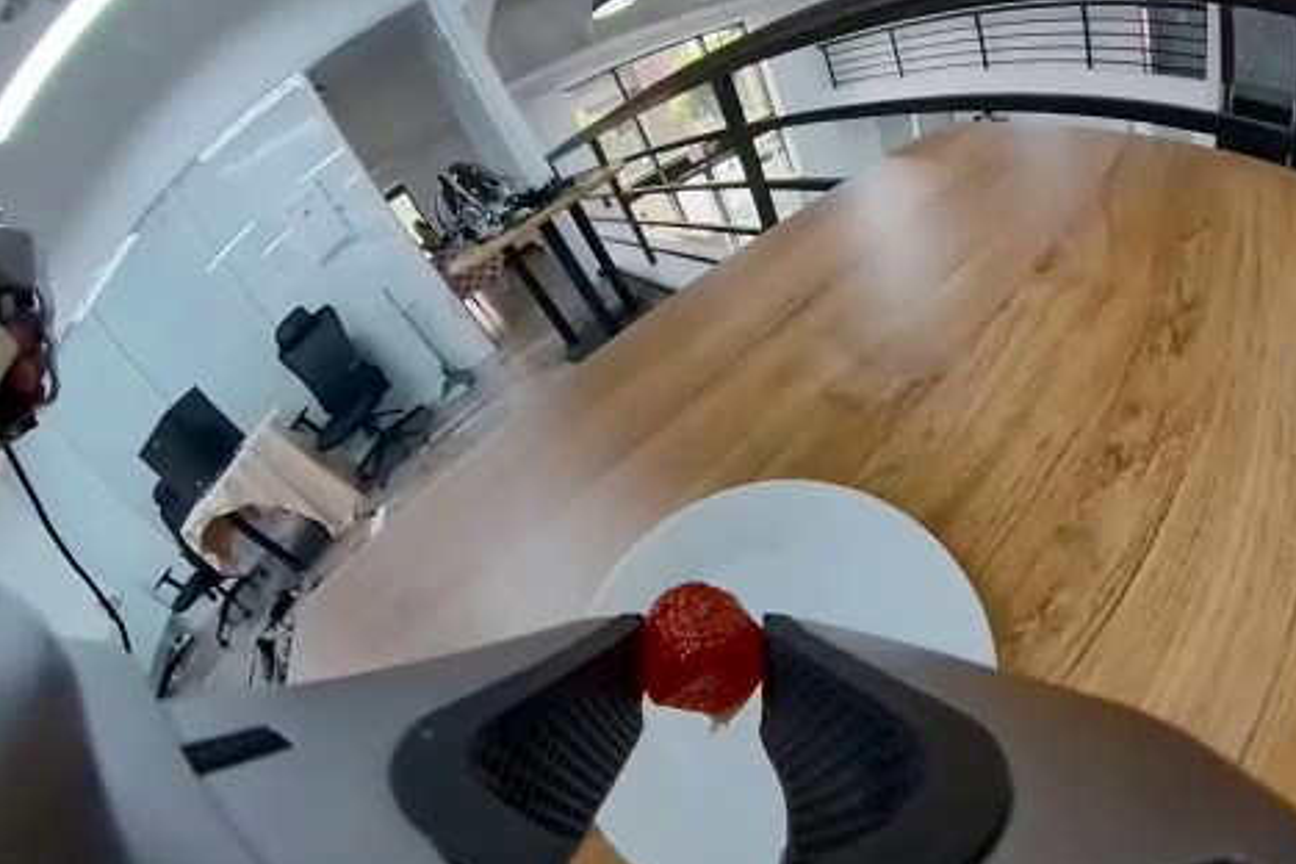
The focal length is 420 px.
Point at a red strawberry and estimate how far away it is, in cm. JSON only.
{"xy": [699, 649], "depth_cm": 6.8}
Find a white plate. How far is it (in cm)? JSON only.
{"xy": [854, 555], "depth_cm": 15.1}
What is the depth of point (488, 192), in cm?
138.7
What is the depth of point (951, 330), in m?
0.213
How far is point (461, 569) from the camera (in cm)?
24.4
